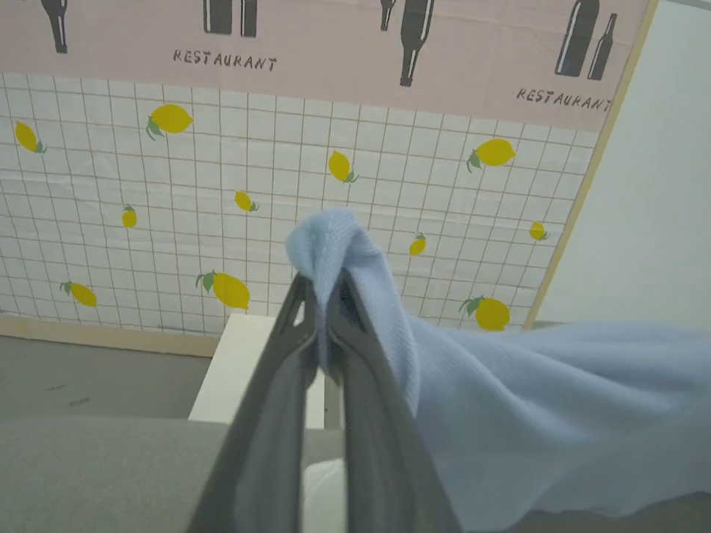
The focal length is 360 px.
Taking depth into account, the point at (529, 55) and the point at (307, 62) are 37.3 cm apart.
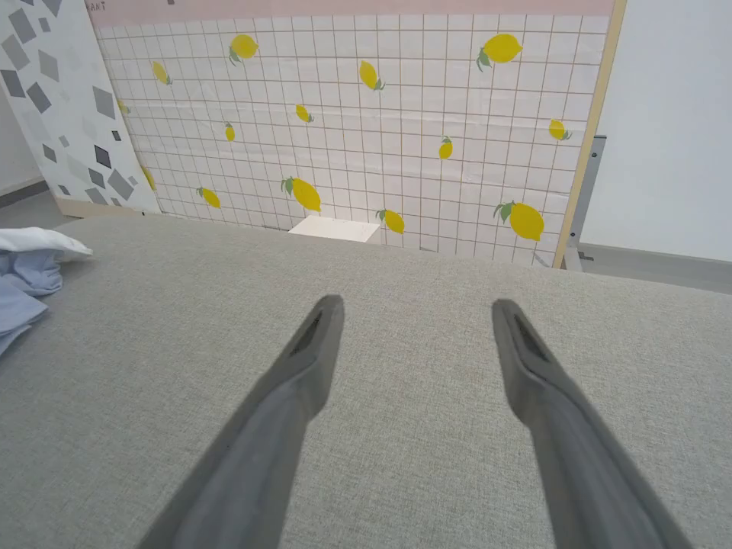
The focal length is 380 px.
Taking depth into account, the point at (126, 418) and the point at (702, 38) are 113.5 cm apart.
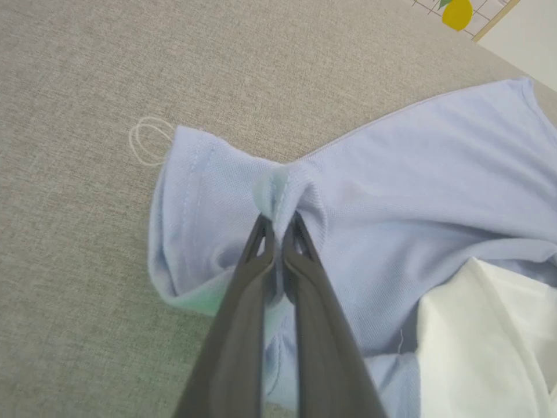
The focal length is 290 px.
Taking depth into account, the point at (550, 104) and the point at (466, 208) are 25.1 cm apart.
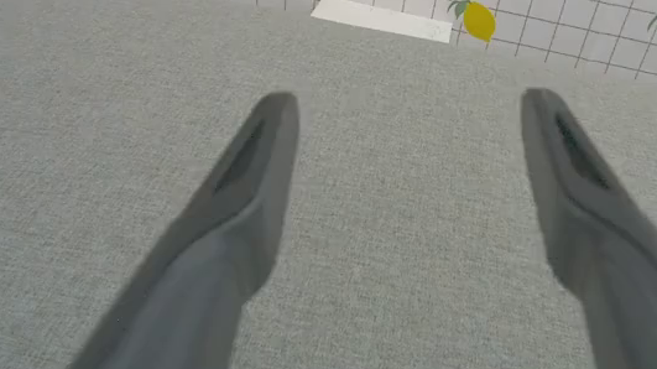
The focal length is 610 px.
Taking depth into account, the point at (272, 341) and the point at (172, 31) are 25.4 cm apart.
